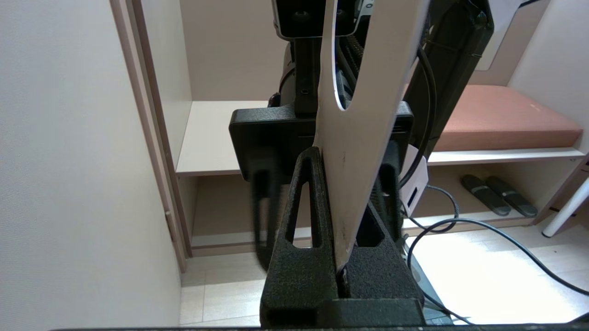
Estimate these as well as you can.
please estimate depth for the reddish cushion
Report lengths in metres. Just the number.

1.131

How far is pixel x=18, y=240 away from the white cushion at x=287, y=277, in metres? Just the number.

No white cushion in view

